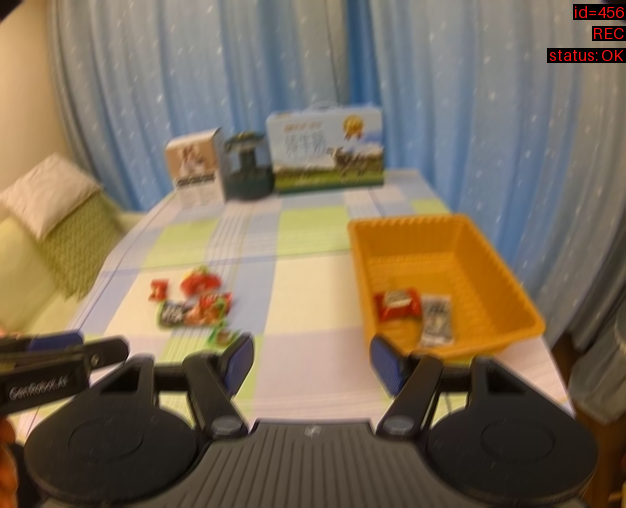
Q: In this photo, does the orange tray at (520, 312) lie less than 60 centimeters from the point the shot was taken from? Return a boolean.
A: True
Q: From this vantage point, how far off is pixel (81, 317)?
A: 44.2 centimeters.
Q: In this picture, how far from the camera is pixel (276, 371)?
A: 34.1 centimeters.
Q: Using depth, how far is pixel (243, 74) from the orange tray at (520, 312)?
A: 98.4 centimeters.
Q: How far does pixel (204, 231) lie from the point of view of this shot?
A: 62.8 centimeters.
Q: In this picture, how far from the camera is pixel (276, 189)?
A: 76.8 centimeters.
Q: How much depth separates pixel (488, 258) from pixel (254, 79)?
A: 42.9 centimeters.
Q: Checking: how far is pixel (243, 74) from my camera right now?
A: 79.1 centimeters.
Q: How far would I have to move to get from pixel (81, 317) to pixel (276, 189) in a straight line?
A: 57.6 centimeters.
